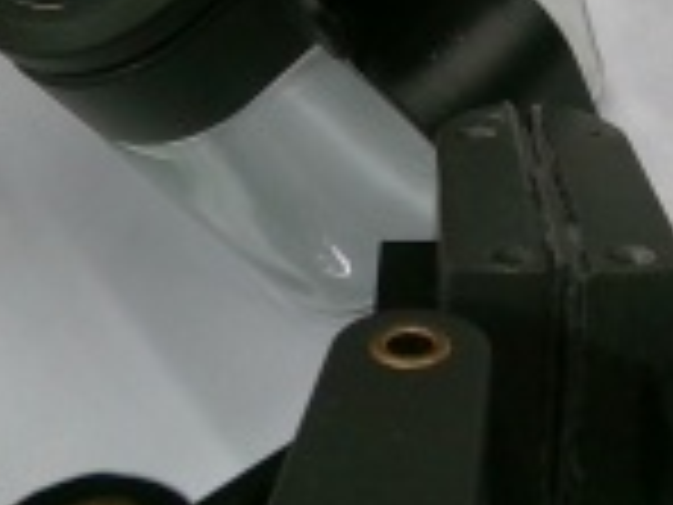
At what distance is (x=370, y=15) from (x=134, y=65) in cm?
2.6

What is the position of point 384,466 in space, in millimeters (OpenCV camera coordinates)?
(3, 13, 61)

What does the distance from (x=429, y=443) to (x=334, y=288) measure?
108 mm

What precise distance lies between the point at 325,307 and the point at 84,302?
54mm

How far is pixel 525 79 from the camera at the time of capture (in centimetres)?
8.9

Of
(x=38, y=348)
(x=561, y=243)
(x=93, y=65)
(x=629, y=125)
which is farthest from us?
(x=38, y=348)

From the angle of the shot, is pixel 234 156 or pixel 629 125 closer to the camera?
pixel 234 156

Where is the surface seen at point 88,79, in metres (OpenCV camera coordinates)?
(-0.027, -0.019, 0.110)

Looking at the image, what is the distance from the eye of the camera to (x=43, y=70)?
111 millimetres

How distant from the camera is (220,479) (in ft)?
0.58

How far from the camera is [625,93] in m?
0.17

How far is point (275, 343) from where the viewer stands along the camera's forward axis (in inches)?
7.20

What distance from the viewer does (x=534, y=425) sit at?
78mm

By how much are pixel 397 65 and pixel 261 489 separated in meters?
0.05

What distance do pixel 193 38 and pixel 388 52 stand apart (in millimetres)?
22

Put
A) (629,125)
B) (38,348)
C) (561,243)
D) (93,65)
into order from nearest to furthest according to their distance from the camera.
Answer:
(561,243) < (93,65) < (629,125) < (38,348)

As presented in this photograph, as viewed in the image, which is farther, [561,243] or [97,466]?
[97,466]

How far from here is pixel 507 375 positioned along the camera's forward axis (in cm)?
7.7

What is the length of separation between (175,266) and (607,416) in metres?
0.13

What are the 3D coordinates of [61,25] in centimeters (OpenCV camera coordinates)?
(-2.9, -2.5, 10.8)

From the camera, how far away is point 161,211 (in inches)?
8.04

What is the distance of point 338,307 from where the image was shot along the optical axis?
177 millimetres
